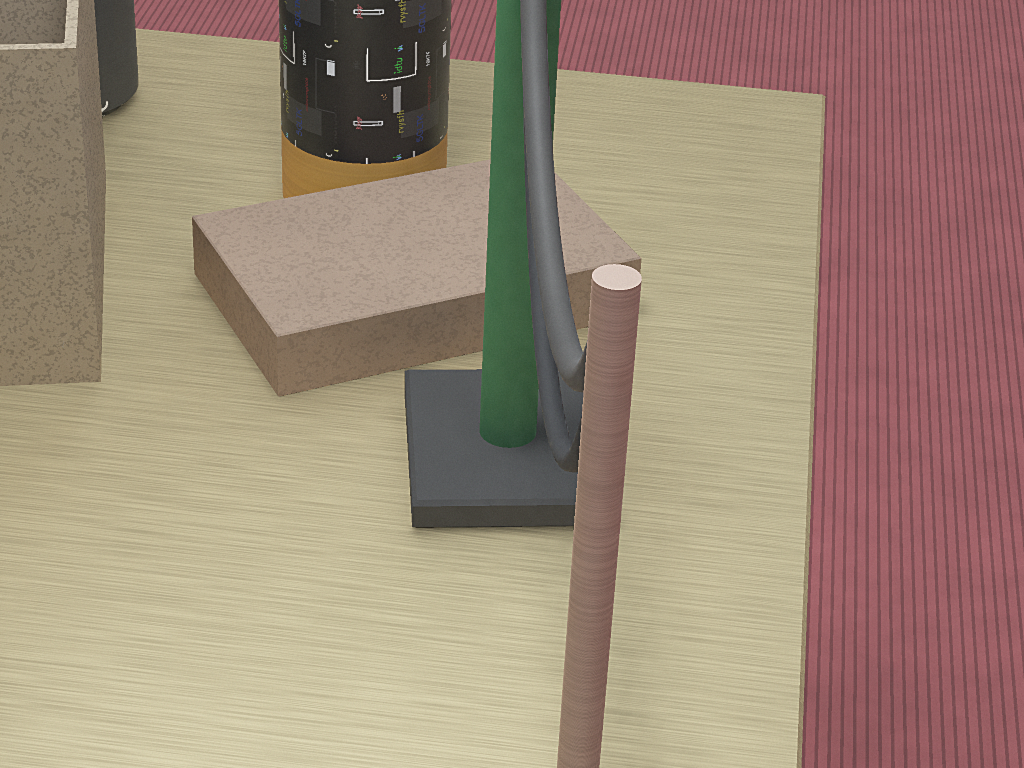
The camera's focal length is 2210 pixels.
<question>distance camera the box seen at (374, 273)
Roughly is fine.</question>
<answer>105 centimeters</answer>
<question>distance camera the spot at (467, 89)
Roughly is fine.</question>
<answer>130 centimeters</answer>
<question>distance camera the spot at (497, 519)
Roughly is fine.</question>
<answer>95 centimeters</answer>
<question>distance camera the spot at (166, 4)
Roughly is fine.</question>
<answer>321 centimeters</answer>
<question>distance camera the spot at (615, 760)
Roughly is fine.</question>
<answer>83 centimeters</answer>
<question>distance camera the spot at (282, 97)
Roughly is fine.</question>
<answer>115 centimeters</answer>
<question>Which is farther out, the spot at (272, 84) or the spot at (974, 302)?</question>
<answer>The spot at (974, 302)</answer>
